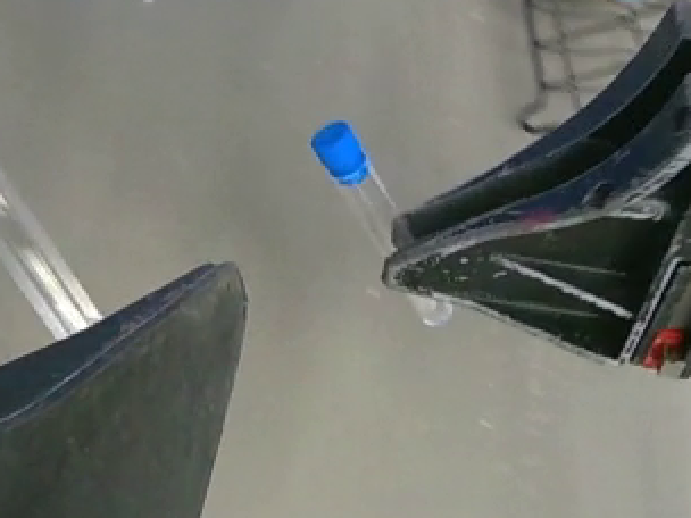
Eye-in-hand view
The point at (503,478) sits 0.494 meters from the camera.
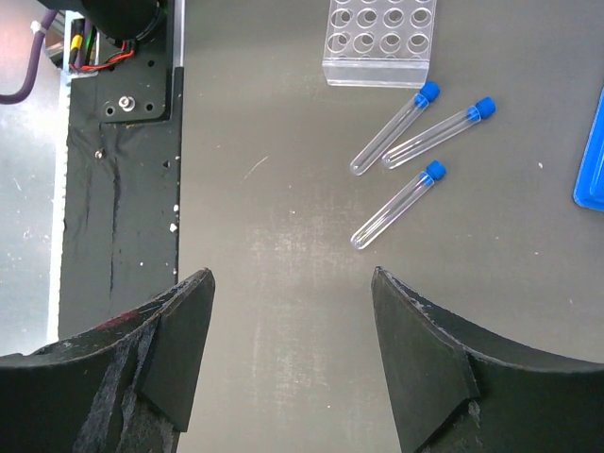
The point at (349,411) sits 0.281 meters from the camera.
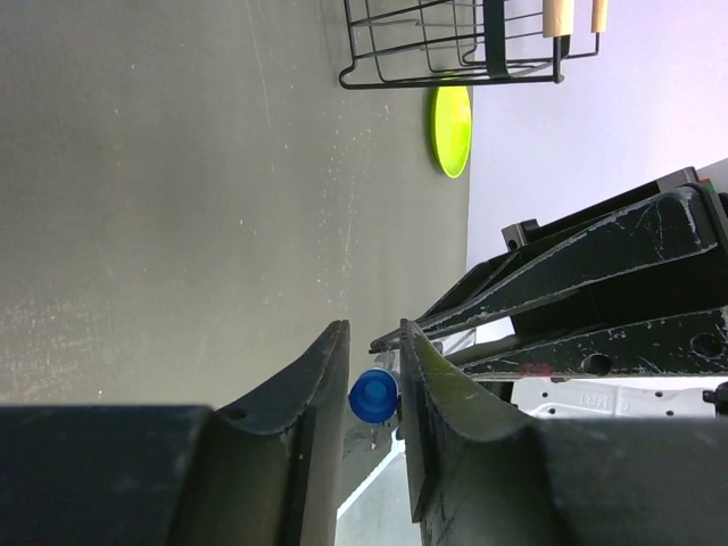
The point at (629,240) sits 0.147 meters from the camera.
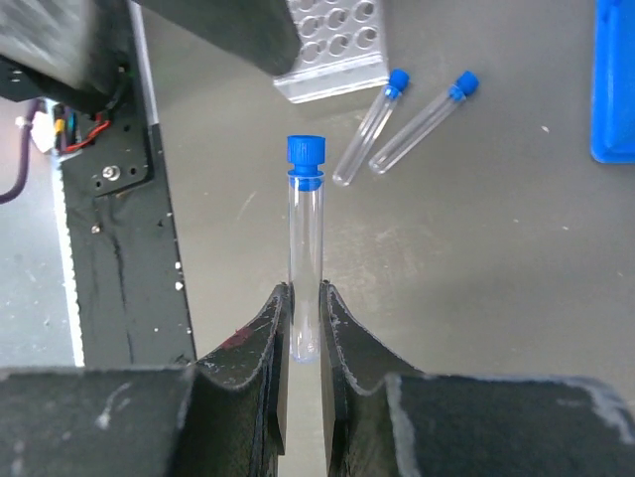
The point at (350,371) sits 0.073 meters from the camera.
